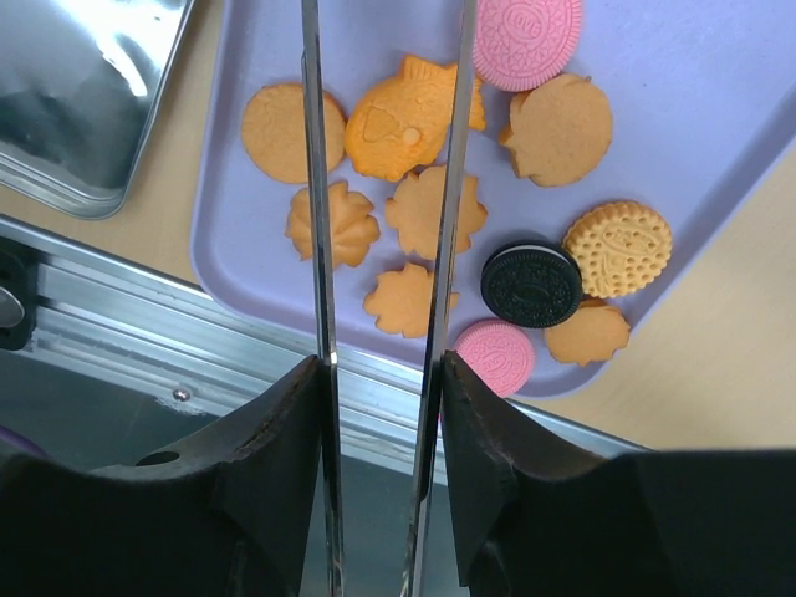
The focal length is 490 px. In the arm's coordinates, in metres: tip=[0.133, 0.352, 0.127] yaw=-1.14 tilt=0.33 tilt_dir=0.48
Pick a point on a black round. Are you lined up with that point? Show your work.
Black round: at (531, 285)
Where the gripper would land: (392, 237)
Offset right in the image ≈ 0.064 m
Offset up in the image ≈ -0.017 m
Image right, in the arm's axes = (cos(yaw), sin(yaw)) = (cos(-1.14), sin(-1.14)) = (0.418, -0.909)
Image up, in the arm's axes = (-sin(yaw), cos(yaw)) = (0.909, 0.418)
Move = offset right · image right + offset up · image up = 0.064 · (0.418, -0.909) + (-0.017) · (0.909, 0.418) = (0.011, -0.065) m
Goal = tip + move = (0.133, 0.352) + (0.011, -0.065) = (0.144, 0.287) m
Length of the move = √(0.011² + (-0.065)²) = 0.066 m
Lined up (within 0.02 m)? 0.066 ≥ 0.02, so no
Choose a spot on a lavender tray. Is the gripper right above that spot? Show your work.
Lavender tray: at (698, 75)
Where the gripper would land: (392, 237)
Offset right in the image ≈ 0.120 m
Offset up in the image ≈ 0.070 m
Image right, in the arm's axes = (cos(yaw), sin(yaw)) = (cos(-1.14), sin(-1.14)) = (0.418, -0.909)
Image up, in the arm's axes = (-sin(yaw), cos(yaw)) = (0.909, 0.418)
Move = offset right · image right + offset up · image up = 0.120 · (0.418, -0.909) + 0.070 · (0.909, 0.418) = (0.114, -0.080) m
Goal = tip + move = (0.133, 0.352) + (0.114, -0.080) = (0.247, 0.272) m
Length of the move = √(0.114² + (-0.080)²) = 0.139 m
Lined up (within 0.02 m)? 0.139 ≥ 0.02, so no
